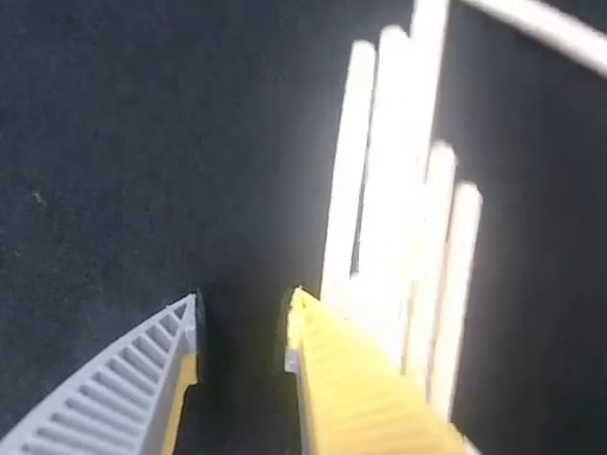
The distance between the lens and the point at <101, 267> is 117 mm.
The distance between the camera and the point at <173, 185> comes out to 119 mm.
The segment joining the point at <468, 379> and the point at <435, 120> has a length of 60 mm.
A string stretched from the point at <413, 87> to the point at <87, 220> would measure 78 mm.
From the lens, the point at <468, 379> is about 130 mm away.
